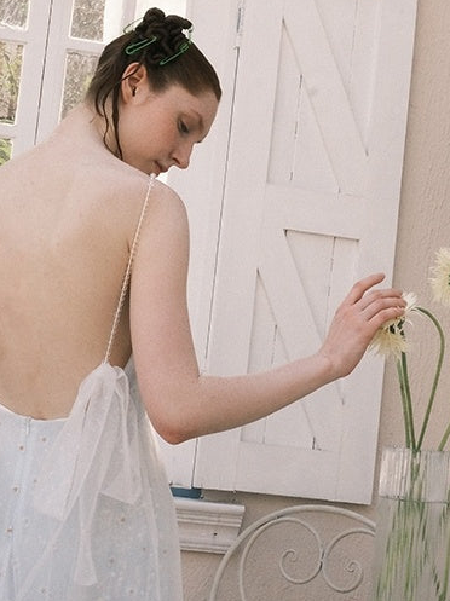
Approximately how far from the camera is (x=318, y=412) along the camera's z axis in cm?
326

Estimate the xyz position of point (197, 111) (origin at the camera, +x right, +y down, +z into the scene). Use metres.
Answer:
(-0.04, -0.27, 2.01)

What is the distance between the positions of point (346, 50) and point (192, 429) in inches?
67.9

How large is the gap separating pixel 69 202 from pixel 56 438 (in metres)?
0.31

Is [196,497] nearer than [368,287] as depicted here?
No

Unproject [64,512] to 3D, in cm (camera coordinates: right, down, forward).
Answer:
(-21, 27, 181)

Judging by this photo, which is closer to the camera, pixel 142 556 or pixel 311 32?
pixel 142 556

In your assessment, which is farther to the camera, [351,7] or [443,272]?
[351,7]

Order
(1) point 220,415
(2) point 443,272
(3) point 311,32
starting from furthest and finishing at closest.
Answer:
(3) point 311,32 > (2) point 443,272 > (1) point 220,415

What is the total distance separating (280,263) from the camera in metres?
3.24

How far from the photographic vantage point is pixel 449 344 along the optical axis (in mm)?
3416

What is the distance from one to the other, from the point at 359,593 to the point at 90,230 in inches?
70.5

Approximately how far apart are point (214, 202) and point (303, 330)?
15.2 inches

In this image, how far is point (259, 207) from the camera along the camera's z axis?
323 centimetres

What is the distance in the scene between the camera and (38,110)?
3342mm

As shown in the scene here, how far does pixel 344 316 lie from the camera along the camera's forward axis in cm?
195

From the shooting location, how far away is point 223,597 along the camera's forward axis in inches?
129

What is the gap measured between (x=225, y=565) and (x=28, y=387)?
1436 millimetres

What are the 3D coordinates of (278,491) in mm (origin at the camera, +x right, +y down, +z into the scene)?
(122, 436, 3232)

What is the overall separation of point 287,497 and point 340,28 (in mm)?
1111

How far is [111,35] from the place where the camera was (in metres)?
3.38

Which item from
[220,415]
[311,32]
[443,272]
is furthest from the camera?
[311,32]

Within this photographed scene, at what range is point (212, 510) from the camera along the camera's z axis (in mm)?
3210
